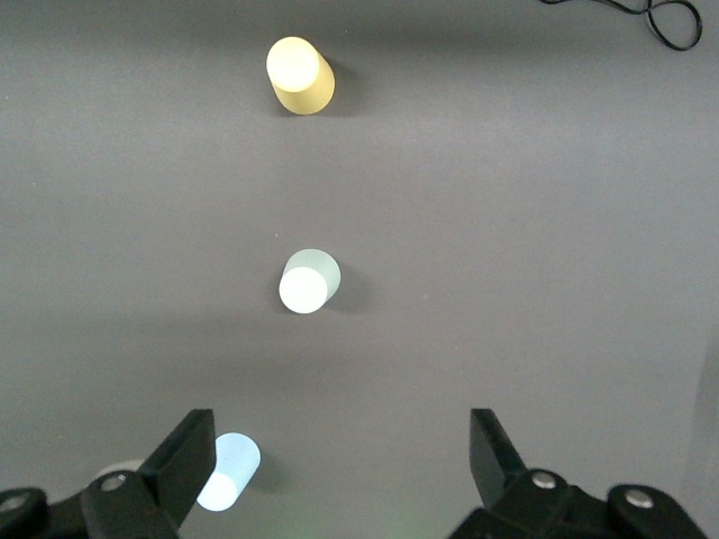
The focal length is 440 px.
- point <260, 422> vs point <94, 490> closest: point <94, 490>
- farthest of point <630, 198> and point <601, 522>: point <630, 198>
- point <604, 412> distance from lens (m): 0.626
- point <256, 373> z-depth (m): 0.624
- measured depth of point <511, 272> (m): 0.590
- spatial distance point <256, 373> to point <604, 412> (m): 0.508
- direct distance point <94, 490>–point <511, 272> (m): 0.558
